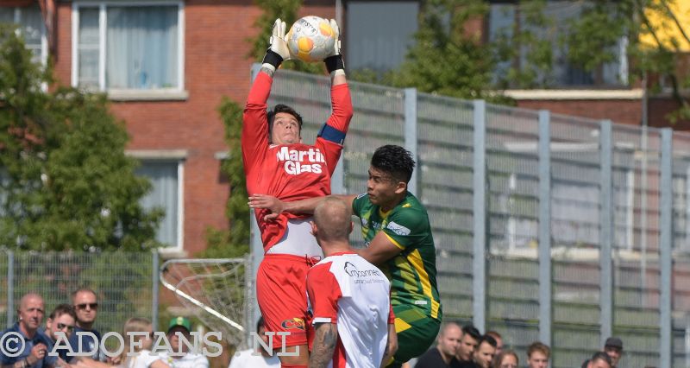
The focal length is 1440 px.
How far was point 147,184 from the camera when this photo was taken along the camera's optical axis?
91.4 ft

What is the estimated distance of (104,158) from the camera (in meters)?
27.3

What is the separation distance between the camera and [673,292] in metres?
19.1

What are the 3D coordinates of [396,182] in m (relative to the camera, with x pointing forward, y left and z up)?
(10.20, -0.36, 0.01)

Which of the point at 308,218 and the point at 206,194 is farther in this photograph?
the point at 206,194

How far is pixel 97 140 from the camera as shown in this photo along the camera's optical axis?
1085 inches

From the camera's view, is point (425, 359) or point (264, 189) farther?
point (425, 359)

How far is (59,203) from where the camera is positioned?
26953mm

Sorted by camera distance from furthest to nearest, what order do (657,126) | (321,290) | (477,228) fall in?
1. (657,126)
2. (477,228)
3. (321,290)

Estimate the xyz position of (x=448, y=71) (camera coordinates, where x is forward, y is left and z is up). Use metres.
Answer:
(27.86, -1.99, 2.18)

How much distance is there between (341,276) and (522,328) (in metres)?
8.51

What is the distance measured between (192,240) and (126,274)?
1056cm

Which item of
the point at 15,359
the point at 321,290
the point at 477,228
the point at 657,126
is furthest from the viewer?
the point at 657,126

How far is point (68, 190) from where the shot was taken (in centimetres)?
2661

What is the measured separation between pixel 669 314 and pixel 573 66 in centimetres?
1234

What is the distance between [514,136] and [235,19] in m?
15.2

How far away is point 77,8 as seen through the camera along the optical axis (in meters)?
32.1

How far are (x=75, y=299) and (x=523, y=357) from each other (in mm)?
5918

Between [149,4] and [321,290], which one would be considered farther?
[149,4]

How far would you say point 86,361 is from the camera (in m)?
14.0

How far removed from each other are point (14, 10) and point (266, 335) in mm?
22814

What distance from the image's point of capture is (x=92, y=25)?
3222 cm

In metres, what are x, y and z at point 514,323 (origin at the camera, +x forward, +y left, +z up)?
(17.69, -2.08, -1.71)
